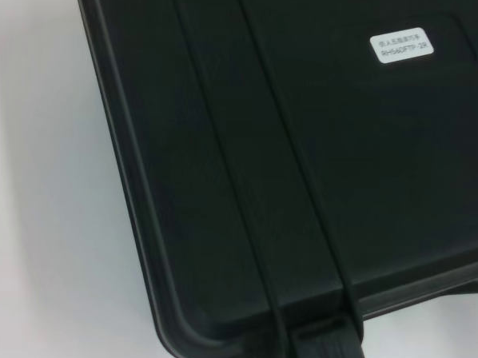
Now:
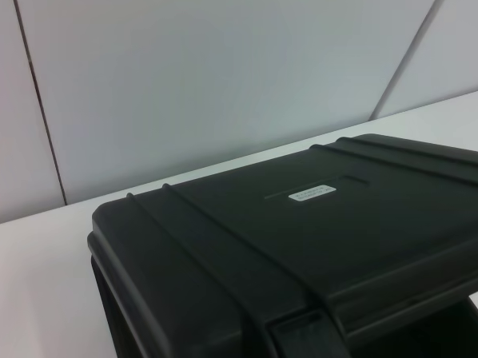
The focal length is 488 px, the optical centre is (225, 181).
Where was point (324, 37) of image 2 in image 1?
out of view
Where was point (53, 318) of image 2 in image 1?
[32, 73]
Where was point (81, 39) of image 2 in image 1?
out of view
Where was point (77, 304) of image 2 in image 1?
[65, 63]
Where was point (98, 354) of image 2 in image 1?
[89, 122]
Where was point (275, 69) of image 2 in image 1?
out of view
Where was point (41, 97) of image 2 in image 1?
out of view
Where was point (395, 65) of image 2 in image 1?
out of view
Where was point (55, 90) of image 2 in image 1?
out of view
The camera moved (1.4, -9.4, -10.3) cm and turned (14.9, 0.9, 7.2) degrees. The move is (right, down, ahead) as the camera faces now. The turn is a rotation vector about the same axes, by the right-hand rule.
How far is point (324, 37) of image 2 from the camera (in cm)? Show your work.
Match in image 1: out of view, so can't triangulate
Depth by eye ≈ 55.3 cm
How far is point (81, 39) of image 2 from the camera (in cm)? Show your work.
Match in image 1: out of view, so can't triangulate
Depth by eye ≈ 41.9 cm
